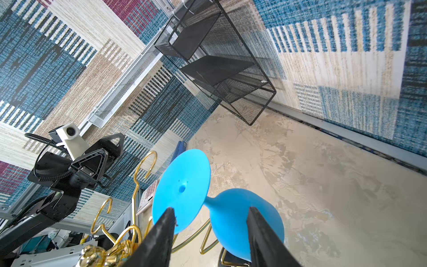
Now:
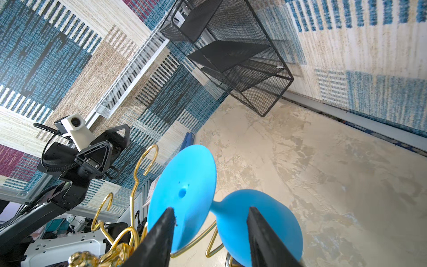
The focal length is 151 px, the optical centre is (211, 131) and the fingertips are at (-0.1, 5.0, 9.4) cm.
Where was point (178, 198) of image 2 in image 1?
[178, 193]
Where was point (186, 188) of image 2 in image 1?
[186, 184]
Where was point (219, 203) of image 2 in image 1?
[213, 199]
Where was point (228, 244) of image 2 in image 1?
[222, 238]
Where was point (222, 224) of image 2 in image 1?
[216, 218]
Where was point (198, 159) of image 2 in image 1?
[194, 161]
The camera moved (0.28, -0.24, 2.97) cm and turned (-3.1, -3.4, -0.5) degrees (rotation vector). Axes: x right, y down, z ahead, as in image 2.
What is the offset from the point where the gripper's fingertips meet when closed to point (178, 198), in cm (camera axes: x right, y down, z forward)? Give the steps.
Match in image 1: (178, 193)
Lens distortion: small, but non-square pixels can throw off triangulation
Depth by eye ≈ 11.7 cm
Right of the camera ≈ -2.6 cm
Down from the camera ≈ 4.9 cm
Offset = (right, down, depth) - fingertips = (-2.6, 4.9, 11.7) - (-0.1, 5.0, 9.4) = (-2.5, -0.1, 2.3) cm
Would closing now pinch that exact spot? no
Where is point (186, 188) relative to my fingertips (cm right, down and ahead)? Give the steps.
Match in image 1: (186, 184)
Lens distortion: small
Corrected for the turn = (186, 184) rotated by (3.1, 3.4, 0.5) degrees = (195, 174)
Parallax in y = 174 - 188 = -14 px
Pixels from centre = 174 - 131 = 43 px
Depth = (focal length × move down - pixels from centre × move ahead) / parallax = (151 × (-0.24) - 43 × 2.97) / (-14) = (-36.24 - 127.71) / (-14) = -163.95 / (-14) = 11.7 cm
Right of the camera ≈ -1.9 cm
Down from the camera ≈ 4.1 cm
Offset = (right, down, depth) - fingertips = (-1.9, 4.1, 11.7) - (-0.1, 5.0, 9.4) = (-1.8, -0.9, 2.3) cm
Would closing now pinch that exact spot? no
